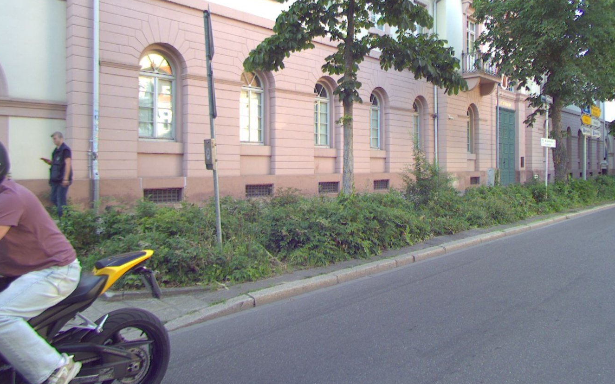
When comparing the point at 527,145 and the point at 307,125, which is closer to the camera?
the point at 307,125

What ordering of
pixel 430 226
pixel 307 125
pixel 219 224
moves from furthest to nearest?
1. pixel 307 125
2. pixel 430 226
3. pixel 219 224

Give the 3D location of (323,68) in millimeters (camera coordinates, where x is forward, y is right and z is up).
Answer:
(9233, 329, 2418)

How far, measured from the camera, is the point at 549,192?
14.4 m

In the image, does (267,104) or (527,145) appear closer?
(267,104)

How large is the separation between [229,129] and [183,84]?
5.78ft

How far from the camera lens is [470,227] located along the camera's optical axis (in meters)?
10.2

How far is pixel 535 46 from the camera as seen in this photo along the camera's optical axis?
1459cm

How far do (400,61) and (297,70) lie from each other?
715 centimetres

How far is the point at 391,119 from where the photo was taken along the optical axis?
18.7 m

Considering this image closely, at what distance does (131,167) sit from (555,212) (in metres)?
11.7

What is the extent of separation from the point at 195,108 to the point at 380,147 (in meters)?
8.81

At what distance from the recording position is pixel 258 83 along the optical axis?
14.9 metres

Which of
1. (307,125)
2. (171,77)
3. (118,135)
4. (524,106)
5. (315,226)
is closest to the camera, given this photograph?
(315,226)

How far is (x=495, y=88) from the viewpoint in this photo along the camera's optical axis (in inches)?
898

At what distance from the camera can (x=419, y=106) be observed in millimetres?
20849

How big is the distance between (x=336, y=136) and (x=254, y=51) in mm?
8814

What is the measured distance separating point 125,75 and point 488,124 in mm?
18755

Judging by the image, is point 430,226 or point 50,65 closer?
point 430,226

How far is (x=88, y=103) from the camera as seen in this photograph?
10.5 metres

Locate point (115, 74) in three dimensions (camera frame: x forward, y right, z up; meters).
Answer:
(10.91, -4.55, 2.68)

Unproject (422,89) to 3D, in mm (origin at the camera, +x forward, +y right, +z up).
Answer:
(20163, 5151, 4405)

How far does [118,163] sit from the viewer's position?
11105 mm
